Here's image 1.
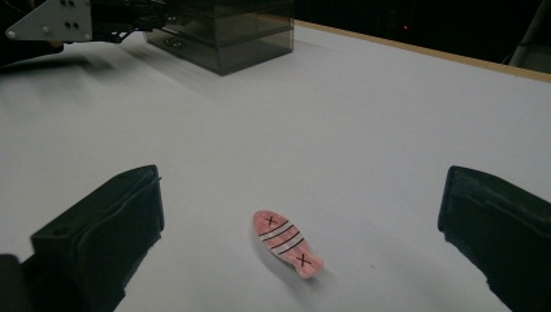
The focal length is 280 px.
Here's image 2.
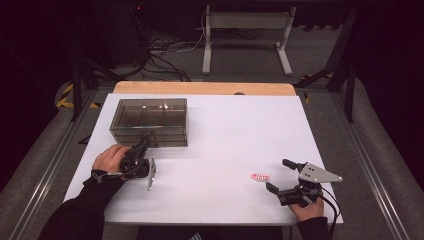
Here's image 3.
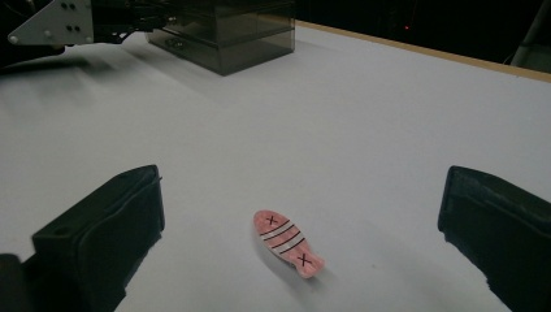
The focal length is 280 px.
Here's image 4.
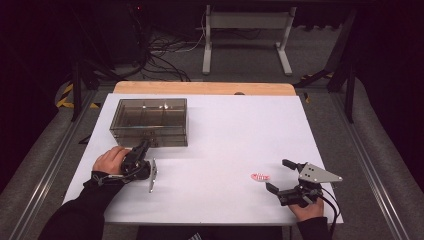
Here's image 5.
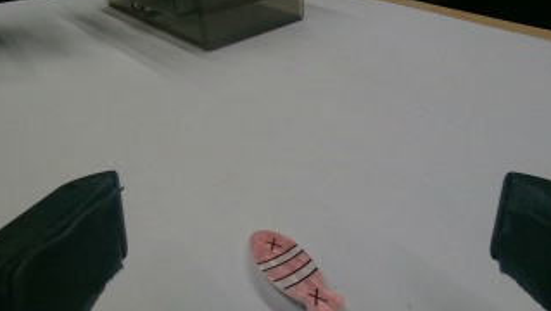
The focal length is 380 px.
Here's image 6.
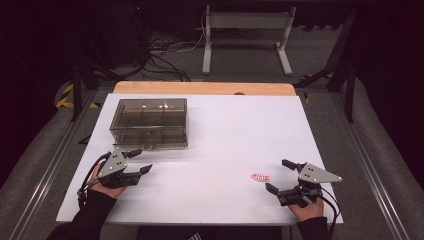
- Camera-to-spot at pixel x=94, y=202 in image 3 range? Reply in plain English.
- Close to 65 millimetres.
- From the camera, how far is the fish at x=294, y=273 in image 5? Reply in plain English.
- The depth is 152 millimetres.
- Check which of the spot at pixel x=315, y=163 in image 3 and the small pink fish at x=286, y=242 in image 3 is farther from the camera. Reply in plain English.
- It's the spot at pixel x=315, y=163 in image 3.
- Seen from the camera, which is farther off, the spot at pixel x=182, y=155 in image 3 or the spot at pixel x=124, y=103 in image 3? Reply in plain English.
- The spot at pixel x=124, y=103 in image 3 sits farther back.
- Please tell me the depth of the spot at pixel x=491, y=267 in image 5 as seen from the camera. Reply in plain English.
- That's 164 millimetres.
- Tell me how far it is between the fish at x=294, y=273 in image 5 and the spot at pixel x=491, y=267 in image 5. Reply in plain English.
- My estimate is 88 millimetres.
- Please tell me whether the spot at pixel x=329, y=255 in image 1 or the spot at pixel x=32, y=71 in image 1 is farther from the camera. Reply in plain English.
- The spot at pixel x=32, y=71 in image 1, it's more distant.
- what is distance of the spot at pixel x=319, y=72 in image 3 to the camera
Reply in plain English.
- The depth is 370 millimetres.
